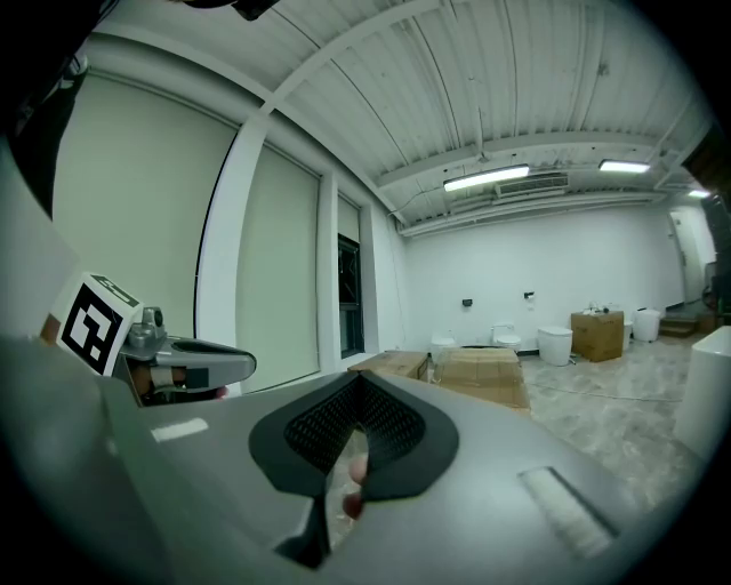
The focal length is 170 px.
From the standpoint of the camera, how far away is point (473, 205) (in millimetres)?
2375

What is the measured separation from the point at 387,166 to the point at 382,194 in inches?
15.90

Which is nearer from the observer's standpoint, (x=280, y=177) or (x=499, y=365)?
(x=499, y=365)

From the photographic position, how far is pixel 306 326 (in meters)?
1.433

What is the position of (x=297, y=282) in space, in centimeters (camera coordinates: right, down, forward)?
(-55.7, -5.3, 140.5)

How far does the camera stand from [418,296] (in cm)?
314.6

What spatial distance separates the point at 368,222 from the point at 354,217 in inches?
7.97

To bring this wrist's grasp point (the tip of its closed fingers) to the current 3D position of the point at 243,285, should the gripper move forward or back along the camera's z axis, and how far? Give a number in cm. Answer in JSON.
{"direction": "forward", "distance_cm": 92.1}

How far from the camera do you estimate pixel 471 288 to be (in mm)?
2671

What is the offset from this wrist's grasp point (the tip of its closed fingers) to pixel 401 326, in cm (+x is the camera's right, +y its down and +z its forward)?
(61.4, 54.0, 257.2)

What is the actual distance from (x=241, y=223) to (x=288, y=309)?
0.714 meters

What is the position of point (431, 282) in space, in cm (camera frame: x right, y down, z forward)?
(124.7, -11.5, 304.7)

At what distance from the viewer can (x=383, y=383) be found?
0.092m

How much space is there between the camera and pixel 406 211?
2963 mm

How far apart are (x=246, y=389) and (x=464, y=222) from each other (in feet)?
12.000

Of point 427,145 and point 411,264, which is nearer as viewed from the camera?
point 427,145

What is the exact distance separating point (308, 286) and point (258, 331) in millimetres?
588

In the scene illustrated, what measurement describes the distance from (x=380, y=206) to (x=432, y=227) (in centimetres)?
101.1

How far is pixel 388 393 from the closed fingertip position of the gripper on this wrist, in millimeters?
33

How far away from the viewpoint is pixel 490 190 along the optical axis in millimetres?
2169

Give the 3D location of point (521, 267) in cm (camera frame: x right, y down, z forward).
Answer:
(258.3, -34.5, 222.8)

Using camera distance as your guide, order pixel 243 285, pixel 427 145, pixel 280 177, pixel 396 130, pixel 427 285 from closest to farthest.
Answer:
pixel 243 285, pixel 280 177, pixel 396 130, pixel 427 145, pixel 427 285

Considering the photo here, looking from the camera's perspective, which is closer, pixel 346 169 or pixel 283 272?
pixel 283 272

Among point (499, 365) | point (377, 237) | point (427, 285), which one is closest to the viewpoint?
point (499, 365)

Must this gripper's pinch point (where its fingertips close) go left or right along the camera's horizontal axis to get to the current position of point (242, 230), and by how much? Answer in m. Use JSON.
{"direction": "left", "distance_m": 0.841}

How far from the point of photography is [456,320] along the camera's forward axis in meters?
2.755

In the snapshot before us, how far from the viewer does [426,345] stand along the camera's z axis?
2.961 metres
